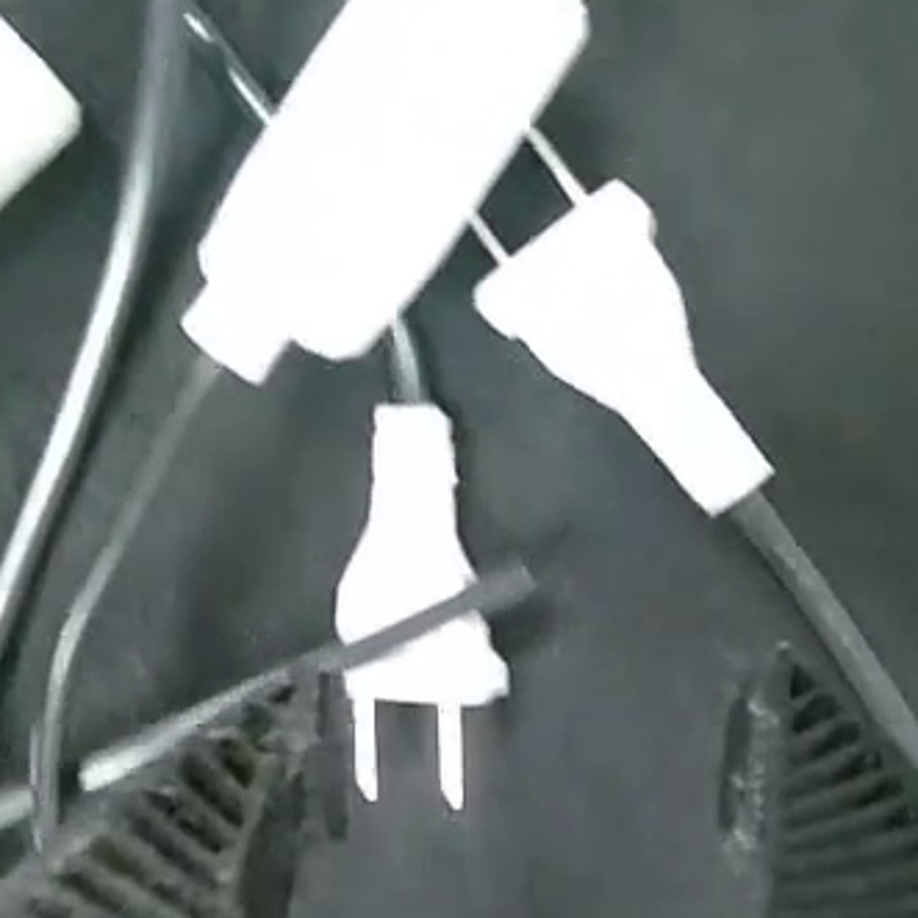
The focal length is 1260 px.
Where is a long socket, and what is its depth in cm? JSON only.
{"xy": [384, 131], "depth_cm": 14.1}
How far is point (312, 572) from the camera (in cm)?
17.7
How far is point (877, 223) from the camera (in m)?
0.17
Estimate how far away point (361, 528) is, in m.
0.18
